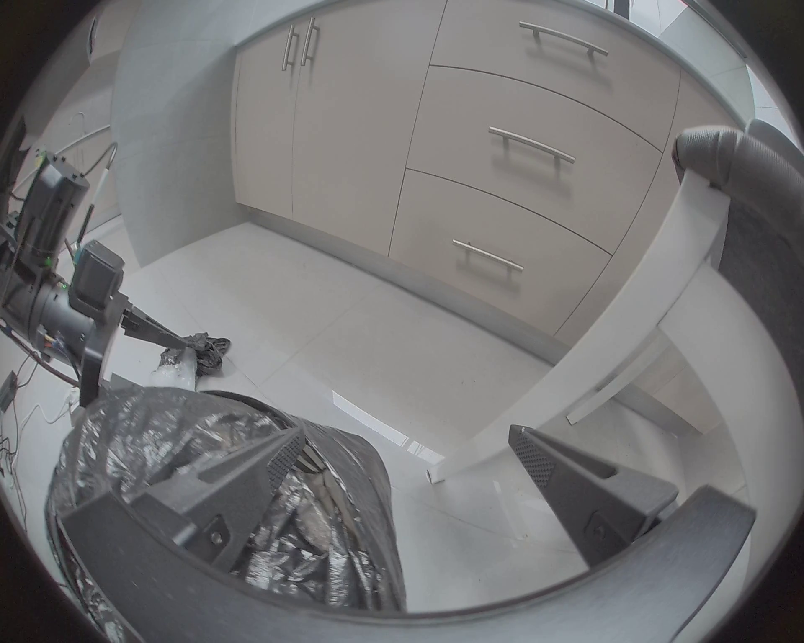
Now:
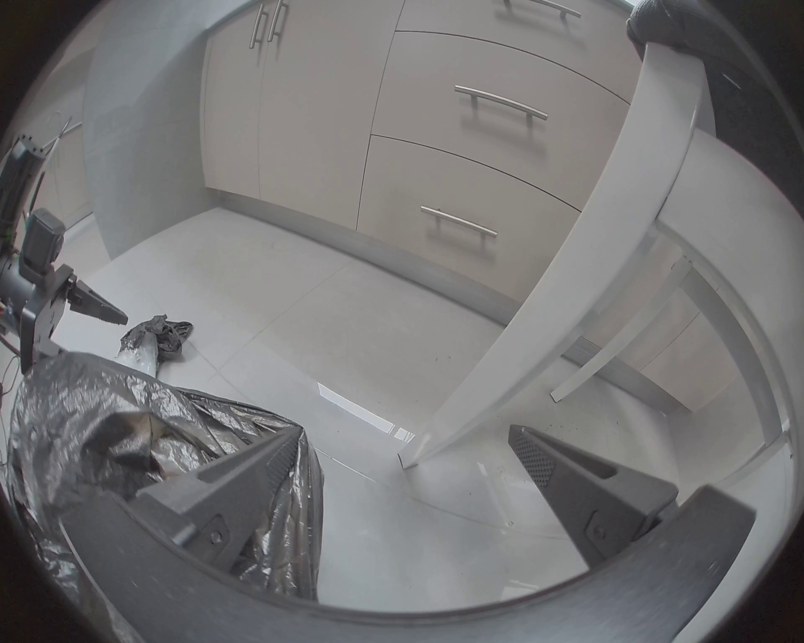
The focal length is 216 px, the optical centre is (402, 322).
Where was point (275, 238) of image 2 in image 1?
[306, 257]
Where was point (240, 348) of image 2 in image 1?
[279, 367]
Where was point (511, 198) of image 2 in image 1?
[537, 235]
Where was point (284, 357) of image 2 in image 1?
[322, 378]
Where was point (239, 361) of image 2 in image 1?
[278, 379]
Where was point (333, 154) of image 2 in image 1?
[369, 184]
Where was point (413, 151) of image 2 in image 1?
[447, 187]
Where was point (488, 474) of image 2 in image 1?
[507, 491]
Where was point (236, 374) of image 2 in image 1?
[276, 391]
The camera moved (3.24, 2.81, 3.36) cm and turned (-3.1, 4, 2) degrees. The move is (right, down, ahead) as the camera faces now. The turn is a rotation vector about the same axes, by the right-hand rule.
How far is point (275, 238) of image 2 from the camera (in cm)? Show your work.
Match in image 1: (306, 257)
Lens distortion: too large to triangulate
Estimated depth: about 61.5 cm
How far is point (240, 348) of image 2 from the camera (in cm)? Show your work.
Match in image 1: (279, 367)
Lens distortion: too large to triangulate
Estimated depth: about 33.8 cm
